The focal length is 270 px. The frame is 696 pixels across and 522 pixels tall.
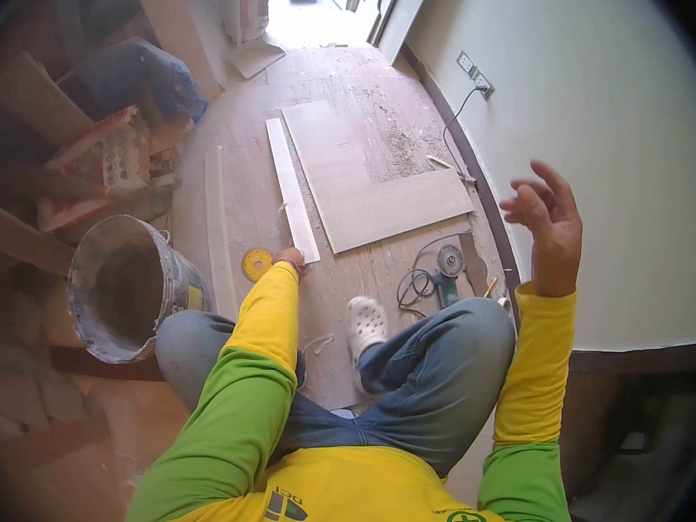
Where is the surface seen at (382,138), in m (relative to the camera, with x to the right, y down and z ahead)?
(0.135, -0.461, 0.943)

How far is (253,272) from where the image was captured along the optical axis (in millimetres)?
751

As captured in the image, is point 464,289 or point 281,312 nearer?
point 281,312

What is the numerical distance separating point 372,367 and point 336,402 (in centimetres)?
21.2

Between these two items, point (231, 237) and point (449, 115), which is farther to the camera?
point (449, 115)

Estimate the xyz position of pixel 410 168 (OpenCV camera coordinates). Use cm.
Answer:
(22.9, -33.2, 92.4)

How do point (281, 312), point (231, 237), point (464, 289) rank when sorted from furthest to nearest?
point (464, 289) → point (231, 237) → point (281, 312)

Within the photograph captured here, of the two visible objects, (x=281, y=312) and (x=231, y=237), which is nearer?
(x=281, y=312)

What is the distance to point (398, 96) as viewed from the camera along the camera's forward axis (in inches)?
40.23

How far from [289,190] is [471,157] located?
0.722 m

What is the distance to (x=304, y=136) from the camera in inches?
34.79

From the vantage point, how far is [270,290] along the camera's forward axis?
0.431m

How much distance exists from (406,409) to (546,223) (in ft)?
1.010

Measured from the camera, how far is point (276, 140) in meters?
0.833

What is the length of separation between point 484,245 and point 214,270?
3.015 feet

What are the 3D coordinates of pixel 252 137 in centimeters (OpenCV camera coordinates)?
(-33.4, -44.2, 85.1)

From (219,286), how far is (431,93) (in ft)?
4.042

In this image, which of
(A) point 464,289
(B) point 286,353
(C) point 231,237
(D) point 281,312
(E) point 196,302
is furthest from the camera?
(A) point 464,289

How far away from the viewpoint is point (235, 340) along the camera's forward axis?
0.311m

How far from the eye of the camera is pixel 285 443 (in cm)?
31.0

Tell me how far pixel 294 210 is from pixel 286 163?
0.179m

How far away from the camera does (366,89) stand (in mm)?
1003

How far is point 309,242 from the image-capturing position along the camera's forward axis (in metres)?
0.667
